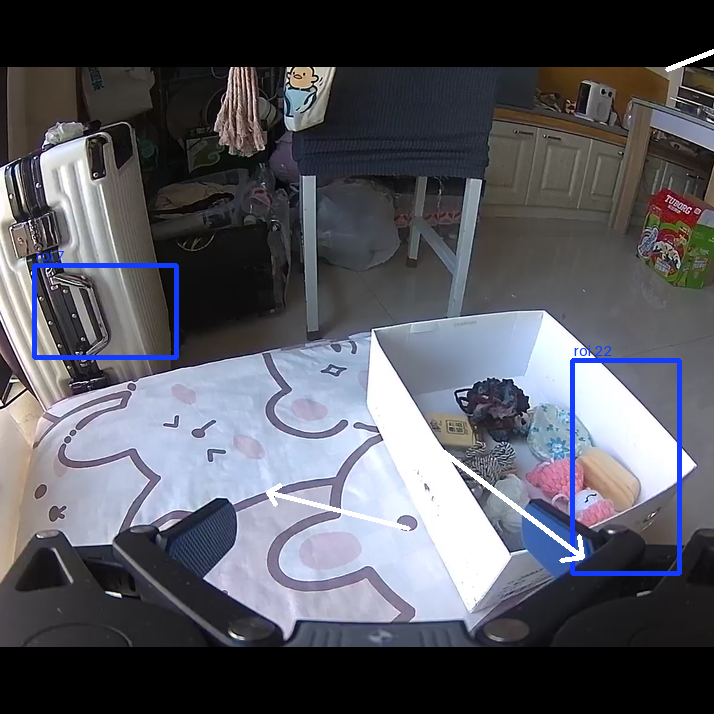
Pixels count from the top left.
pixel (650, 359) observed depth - 97.6 centimeters
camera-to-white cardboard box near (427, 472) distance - 39.0 centimeters
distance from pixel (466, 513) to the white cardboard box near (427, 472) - 7.5 centimeters
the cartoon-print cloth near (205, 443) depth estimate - 50.7 centimeters
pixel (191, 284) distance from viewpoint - 92.9 centimeters
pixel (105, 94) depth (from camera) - 93.3 centimeters
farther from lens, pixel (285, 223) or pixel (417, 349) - pixel (285, 223)
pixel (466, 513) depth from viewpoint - 32.1 centimeters
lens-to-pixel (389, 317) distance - 106.8 centimeters
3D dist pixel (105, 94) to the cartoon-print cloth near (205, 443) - 112.7 centimeters
